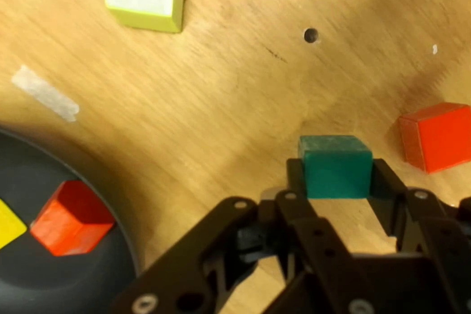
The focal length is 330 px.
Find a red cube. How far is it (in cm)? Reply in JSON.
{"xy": [74, 219], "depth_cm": 18.1}
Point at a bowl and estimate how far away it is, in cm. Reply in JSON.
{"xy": [60, 282], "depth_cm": 22.8}
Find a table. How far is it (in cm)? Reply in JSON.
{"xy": [208, 102], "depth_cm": 21.7}
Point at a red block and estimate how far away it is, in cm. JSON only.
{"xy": [445, 139], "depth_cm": 20.5}
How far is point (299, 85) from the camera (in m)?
0.22
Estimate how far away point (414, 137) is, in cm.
21.3
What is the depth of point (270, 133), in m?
0.23
